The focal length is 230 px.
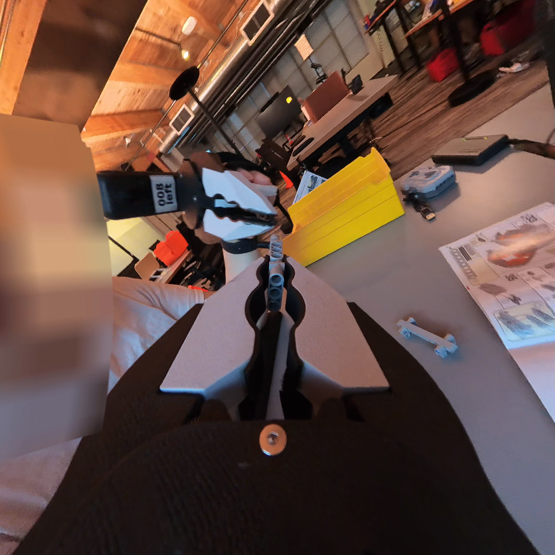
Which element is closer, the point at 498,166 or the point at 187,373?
the point at 187,373

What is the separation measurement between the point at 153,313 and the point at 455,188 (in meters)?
0.595

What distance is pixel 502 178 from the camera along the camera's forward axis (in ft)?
1.233

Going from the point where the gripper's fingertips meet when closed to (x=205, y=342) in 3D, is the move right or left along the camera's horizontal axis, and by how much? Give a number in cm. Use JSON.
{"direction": "left", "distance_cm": 2.2}

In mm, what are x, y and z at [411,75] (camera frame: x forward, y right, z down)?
(4739, 2733, -4121)

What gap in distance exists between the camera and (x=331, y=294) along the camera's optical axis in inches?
3.94

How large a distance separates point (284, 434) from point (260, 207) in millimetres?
158

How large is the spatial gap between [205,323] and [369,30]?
6.788 m

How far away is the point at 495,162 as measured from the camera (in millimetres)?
413

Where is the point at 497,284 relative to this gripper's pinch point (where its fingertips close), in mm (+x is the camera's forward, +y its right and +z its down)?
(105, 245, 20)

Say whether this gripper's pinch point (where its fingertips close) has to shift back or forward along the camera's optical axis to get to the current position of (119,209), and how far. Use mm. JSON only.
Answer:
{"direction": "forward", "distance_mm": 73}

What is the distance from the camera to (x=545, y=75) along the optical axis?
5.743 feet

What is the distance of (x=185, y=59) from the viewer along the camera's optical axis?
491.3 cm

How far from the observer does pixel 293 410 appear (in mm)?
331

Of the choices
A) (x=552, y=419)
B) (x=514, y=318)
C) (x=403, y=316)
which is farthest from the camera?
(x=403, y=316)

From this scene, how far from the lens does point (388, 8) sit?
4.065 meters

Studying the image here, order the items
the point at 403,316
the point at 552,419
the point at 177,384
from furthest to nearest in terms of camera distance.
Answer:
the point at 403,316
the point at 552,419
the point at 177,384

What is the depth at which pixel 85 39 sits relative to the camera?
2159 mm

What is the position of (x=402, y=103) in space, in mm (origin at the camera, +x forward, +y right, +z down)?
(3834, 2054, -2863)

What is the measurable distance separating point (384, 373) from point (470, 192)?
48.4cm

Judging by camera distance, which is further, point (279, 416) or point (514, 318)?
point (279, 416)

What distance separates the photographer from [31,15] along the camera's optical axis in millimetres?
2076

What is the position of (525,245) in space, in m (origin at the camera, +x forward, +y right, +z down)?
(0.278, 0.296, -0.038)

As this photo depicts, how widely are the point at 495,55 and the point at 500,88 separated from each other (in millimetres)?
1011

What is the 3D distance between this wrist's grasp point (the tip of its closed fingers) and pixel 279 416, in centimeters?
29.0

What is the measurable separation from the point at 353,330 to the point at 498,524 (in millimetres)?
50

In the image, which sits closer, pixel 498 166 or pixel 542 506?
pixel 542 506
